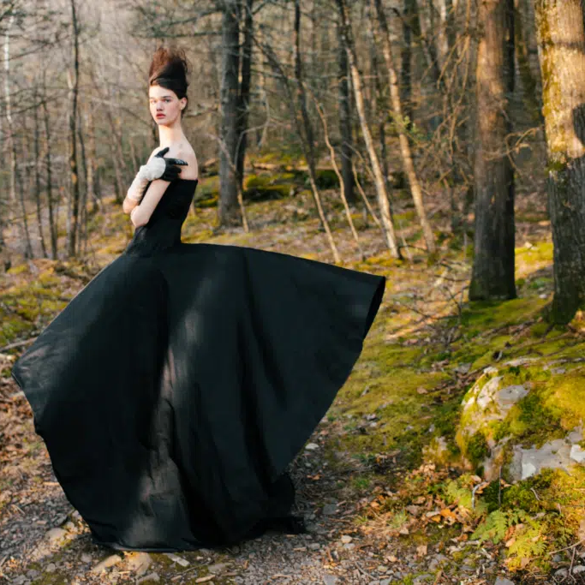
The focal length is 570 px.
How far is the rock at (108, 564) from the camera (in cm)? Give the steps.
Endpoints: (91, 572), (120, 556)
Actual size ≈ 21.3 cm
Apparent size = √((120 − 91)² + (572 − 556)²) = 33 px
Depth = focal length × actual size ÷ apparent size = 570 × 21.3 ÷ 33 = 367.9 cm
